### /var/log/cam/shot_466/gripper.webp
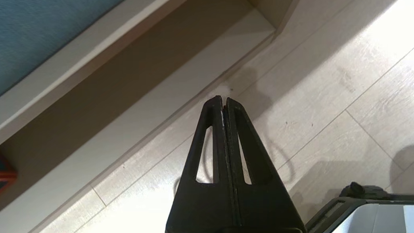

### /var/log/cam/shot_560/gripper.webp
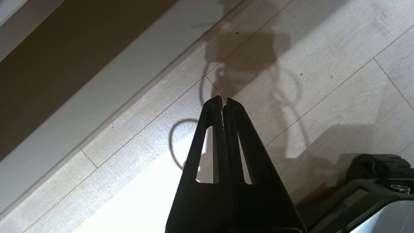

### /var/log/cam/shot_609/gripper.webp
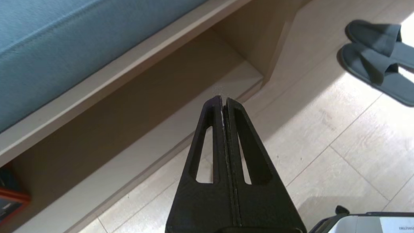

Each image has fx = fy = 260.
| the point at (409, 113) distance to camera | 76.5 centimetres. |
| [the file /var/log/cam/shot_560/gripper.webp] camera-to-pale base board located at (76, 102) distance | 46.3 centimetres. |
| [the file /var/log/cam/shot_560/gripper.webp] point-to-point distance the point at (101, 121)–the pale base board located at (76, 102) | 5.7 centimetres. |
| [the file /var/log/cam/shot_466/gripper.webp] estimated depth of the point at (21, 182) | 53.3 centimetres. |
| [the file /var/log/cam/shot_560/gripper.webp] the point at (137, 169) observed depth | 55.3 centimetres. |
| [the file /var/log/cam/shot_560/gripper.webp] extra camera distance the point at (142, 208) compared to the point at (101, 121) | 9.4 centimetres. |
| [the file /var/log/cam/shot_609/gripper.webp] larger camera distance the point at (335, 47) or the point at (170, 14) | The point at (335, 47). |
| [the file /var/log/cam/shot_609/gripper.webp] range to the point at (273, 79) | 80.4 centimetres. |
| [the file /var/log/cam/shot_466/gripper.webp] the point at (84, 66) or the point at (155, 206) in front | The point at (84, 66). |
